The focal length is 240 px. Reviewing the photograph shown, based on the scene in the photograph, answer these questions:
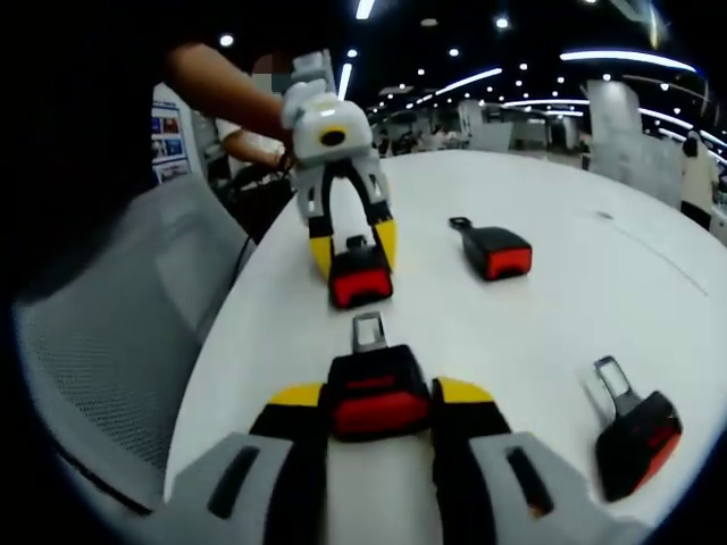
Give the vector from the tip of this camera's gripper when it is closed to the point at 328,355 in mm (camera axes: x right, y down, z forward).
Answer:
(-35, -8, 33)

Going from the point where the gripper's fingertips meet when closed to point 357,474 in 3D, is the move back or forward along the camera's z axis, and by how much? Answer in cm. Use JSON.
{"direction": "back", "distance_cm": 3.9}

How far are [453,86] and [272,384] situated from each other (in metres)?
6.847

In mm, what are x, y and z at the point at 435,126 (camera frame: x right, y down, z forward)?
(1632, -3945, 5202)

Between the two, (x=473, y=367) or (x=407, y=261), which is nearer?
(x=473, y=367)

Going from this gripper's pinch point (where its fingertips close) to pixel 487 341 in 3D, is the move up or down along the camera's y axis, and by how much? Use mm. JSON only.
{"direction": "up", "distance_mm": 20}

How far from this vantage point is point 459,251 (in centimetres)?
24.6

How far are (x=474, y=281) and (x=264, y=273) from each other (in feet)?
0.825

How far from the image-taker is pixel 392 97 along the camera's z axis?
4950 millimetres

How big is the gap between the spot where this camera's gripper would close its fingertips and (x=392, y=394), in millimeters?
31

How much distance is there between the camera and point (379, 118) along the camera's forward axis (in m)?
5.277

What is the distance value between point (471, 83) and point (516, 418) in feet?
22.564

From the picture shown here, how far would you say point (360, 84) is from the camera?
4277 mm

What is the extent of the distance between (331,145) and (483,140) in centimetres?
164.8

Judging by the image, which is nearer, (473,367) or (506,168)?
(473,367)

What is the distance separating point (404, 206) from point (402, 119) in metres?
6.332

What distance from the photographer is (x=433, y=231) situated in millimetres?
303

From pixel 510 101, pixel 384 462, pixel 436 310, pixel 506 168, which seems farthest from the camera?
pixel 510 101

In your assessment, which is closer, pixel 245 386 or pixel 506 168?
pixel 245 386

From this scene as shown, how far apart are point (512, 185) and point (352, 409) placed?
0.566 m

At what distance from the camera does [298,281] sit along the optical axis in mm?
257

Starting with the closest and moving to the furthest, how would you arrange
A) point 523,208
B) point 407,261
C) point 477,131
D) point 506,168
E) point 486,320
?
point 486,320 < point 407,261 < point 523,208 < point 506,168 < point 477,131

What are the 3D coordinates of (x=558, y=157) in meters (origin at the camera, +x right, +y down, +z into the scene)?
(4.171, -2.716, 3.661)

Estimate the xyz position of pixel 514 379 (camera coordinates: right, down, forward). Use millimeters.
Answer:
(81, 59, 112)

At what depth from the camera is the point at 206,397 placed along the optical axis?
133 millimetres

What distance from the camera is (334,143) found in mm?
189

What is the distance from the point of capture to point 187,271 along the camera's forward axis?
0.248m
